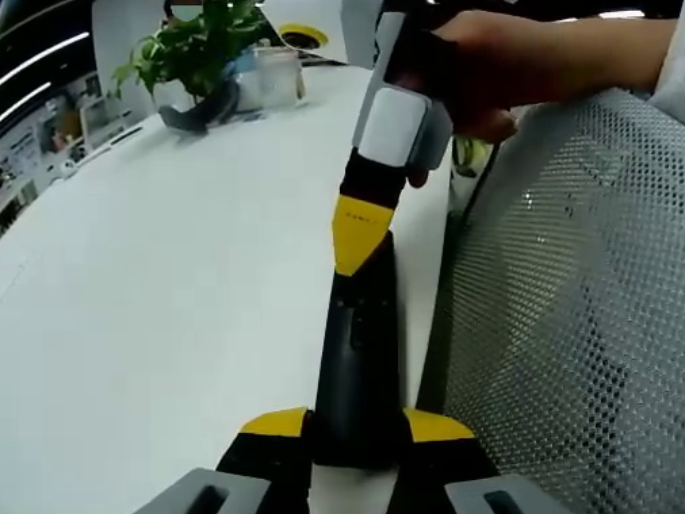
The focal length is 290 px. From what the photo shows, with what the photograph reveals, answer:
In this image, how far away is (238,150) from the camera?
372 millimetres

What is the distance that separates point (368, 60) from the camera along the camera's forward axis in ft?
0.423

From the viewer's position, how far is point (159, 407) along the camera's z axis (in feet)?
0.398

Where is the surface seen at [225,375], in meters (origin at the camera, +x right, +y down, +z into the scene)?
(-0.065, 0.064, 0.139)

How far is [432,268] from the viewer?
0.181m

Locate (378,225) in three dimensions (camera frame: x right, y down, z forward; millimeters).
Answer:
(16, -14, 127)

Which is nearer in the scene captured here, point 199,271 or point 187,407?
point 187,407

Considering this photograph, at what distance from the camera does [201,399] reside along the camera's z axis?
0.127 metres

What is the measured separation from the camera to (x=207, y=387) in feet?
0.435

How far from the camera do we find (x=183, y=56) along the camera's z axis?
0.414 m

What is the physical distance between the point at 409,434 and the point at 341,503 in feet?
0.168

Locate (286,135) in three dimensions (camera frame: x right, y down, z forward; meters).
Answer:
(-0.086, -0.182, 0.399)

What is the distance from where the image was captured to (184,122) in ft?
1.401

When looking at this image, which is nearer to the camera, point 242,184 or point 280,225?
point 280,225

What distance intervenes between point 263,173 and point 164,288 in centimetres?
17.5

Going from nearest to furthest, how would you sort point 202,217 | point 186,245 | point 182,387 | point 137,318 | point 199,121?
point 182,387 → point 137,318 → point 186,245 → point 202,217 → point 199,121

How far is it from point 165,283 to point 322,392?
0.520 feet

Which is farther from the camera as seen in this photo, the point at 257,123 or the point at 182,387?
the point at 257,123

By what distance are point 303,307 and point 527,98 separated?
176 mm

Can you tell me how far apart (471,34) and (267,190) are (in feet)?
0.768

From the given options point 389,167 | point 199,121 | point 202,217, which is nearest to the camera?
point 389,167

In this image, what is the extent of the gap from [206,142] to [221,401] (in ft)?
1.441

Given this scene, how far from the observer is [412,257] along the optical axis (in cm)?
19.1
